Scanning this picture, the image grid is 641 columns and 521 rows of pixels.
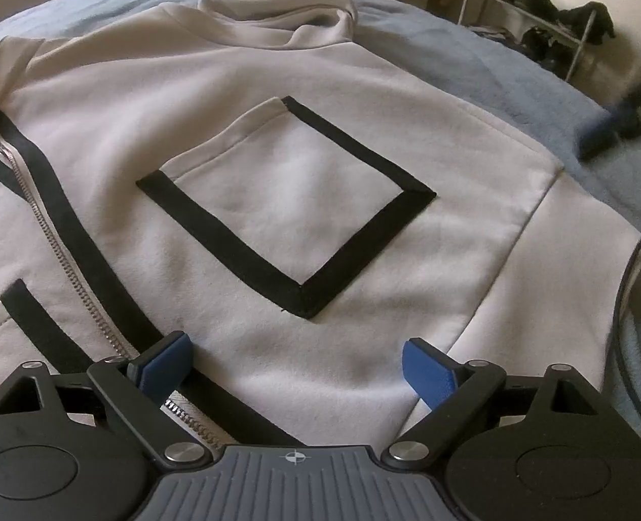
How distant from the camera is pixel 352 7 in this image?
30.0cm

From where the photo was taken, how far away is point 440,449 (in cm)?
6.5

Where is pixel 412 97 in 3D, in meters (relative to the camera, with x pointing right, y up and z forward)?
(0.070, 0.120, 0.257)

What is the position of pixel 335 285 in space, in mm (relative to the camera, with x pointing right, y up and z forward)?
(7, -11, 166)

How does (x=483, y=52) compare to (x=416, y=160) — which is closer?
(x=416, y=160)

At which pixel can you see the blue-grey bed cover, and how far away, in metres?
(472, 67), 0.377 metres

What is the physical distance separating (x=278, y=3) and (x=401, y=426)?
1.268ft

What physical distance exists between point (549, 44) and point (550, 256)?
1284mm

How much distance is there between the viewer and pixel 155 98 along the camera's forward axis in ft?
0.752

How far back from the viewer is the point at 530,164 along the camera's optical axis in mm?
231

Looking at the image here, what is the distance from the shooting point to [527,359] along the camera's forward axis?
15.1cm

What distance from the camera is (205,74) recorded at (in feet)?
0.811

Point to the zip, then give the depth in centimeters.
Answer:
[58,244], 15.6 centimeters

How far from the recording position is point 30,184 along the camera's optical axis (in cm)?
17.5

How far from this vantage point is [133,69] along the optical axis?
9.75 inches

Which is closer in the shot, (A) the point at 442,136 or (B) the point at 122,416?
(B) the point at 122,416

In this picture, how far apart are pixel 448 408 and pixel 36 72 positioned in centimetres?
37.6

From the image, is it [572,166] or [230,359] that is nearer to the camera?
[230,359]

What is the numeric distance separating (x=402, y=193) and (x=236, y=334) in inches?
4.66
